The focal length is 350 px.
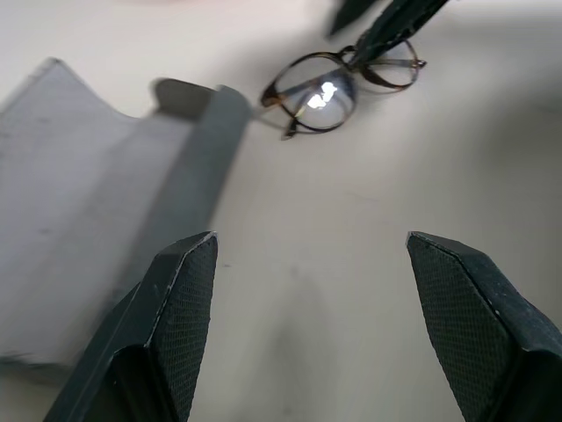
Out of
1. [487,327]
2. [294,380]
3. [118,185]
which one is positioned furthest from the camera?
[118,185]

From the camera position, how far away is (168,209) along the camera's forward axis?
0.138m

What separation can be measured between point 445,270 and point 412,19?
0.538 feet

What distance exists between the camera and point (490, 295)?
0.214 ft

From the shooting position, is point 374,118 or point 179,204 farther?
point 374,118

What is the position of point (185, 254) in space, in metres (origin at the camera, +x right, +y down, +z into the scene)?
(-0.022, 0.009, 0.077)

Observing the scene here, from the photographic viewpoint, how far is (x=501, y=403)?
6.0 centimetres

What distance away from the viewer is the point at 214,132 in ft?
0.552

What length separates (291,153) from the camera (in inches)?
7.80

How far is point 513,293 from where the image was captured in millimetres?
65

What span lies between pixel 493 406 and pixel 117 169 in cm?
19.3

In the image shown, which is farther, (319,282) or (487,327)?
(319,282)

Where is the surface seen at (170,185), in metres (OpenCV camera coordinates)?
(-0.046, -0.011, 0.143)

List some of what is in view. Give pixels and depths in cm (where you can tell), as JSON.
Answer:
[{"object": "glasses", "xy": [338, 83]}, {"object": "case", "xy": [97, 202], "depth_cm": 17.8}]

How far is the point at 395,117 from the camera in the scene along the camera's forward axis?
0.214 meters

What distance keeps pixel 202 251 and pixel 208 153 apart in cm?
8.2

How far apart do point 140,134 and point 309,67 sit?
0.124m

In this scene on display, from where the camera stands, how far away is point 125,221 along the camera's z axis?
6.74 inches
